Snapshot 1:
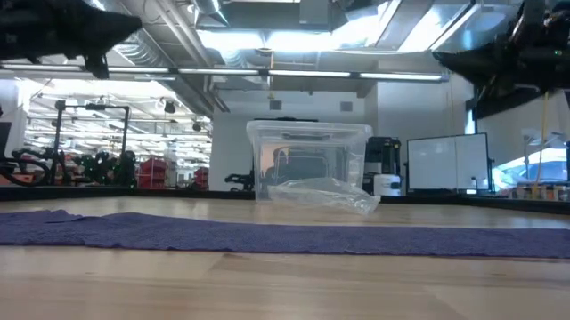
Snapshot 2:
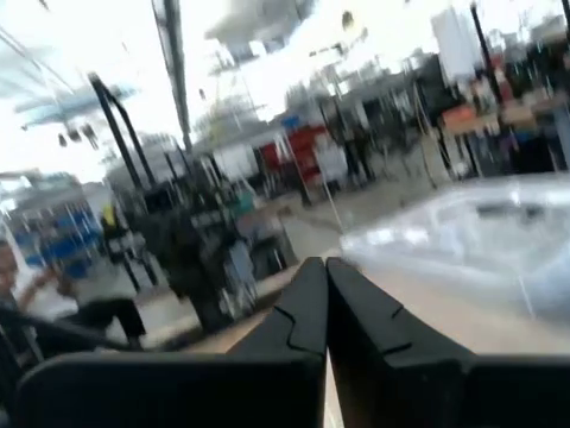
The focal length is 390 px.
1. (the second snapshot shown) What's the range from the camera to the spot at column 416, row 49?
About 14.7 feet.
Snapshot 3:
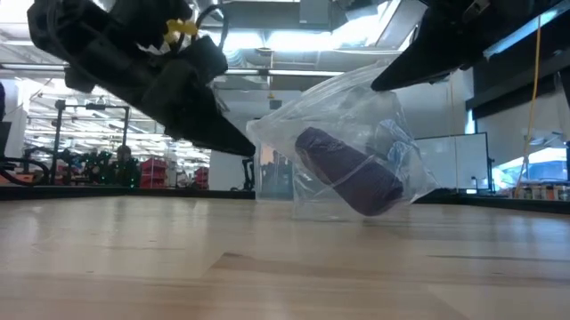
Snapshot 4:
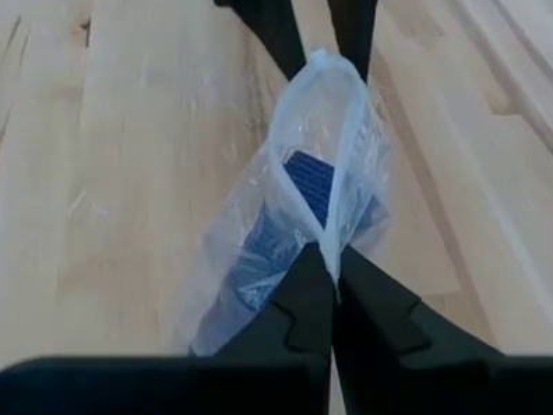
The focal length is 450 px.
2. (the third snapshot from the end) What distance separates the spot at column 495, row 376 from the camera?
About 0.1 feet.
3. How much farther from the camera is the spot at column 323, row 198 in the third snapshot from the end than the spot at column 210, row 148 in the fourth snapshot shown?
15.4 feet.
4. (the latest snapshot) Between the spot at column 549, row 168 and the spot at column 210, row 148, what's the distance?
About 0.8 feet.
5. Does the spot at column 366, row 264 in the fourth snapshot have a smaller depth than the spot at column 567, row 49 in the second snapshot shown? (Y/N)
Y.
